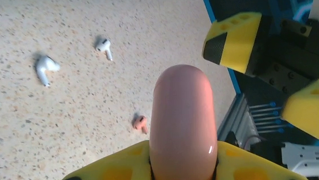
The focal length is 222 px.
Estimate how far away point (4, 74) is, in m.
0.215
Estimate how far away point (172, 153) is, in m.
0.061
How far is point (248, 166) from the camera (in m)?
0.068
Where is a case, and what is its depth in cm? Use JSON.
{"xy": [181, 130], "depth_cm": 6.1}
